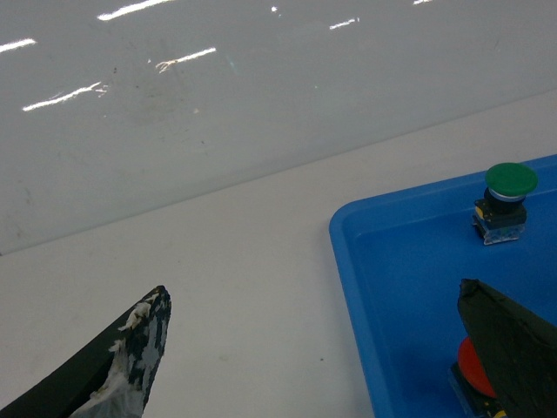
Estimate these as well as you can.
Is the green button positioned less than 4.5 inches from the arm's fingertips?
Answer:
nope
